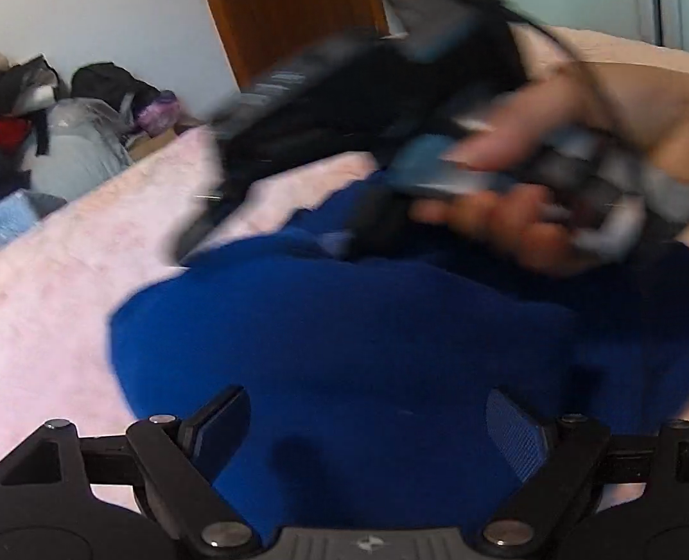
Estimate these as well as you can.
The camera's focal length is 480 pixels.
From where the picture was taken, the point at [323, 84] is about 167 millimetres away.
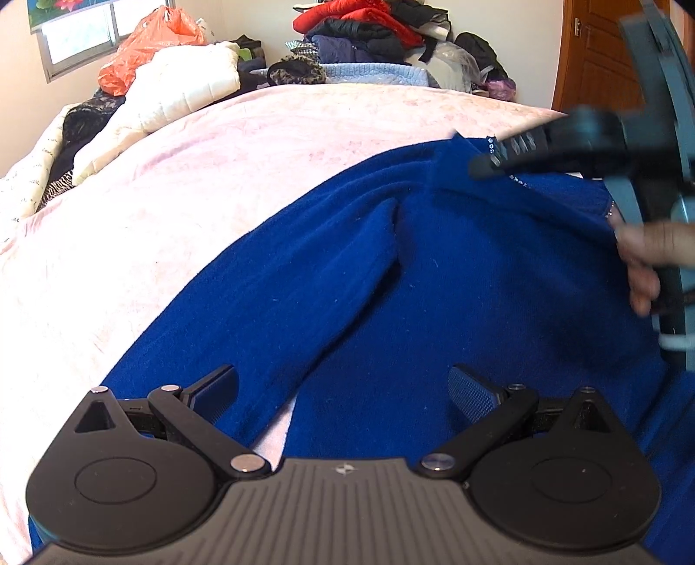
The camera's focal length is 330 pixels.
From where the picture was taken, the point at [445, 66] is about 1386 millimetres away.
